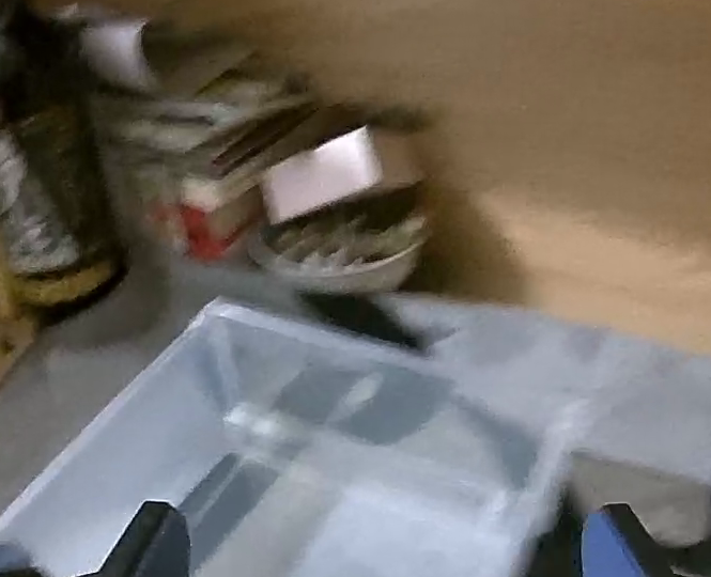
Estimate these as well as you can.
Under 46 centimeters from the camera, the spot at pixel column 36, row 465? yes
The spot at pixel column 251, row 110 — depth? ~36.9 centimeters
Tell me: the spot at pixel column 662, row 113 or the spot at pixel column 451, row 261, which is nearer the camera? the spot at pixel column 662, row 113
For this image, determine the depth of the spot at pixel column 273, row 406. ~30.1 centimeters
